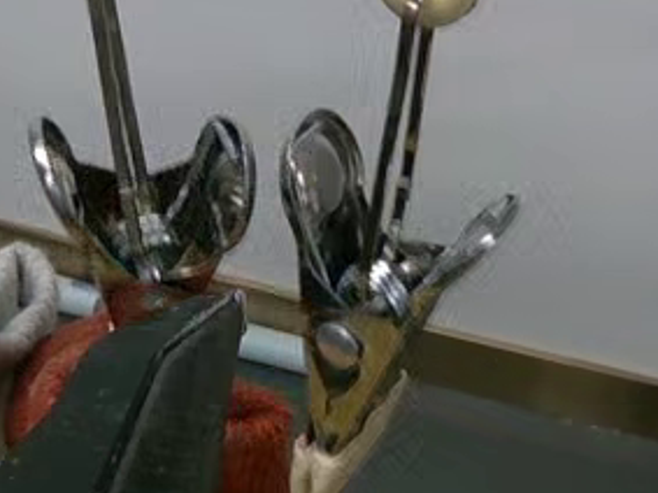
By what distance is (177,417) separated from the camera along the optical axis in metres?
0.083

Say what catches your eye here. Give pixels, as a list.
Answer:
- empty end clip (356, 338)

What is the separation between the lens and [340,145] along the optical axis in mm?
193

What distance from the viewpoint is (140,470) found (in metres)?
0.074

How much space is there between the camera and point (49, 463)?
72 millimetres
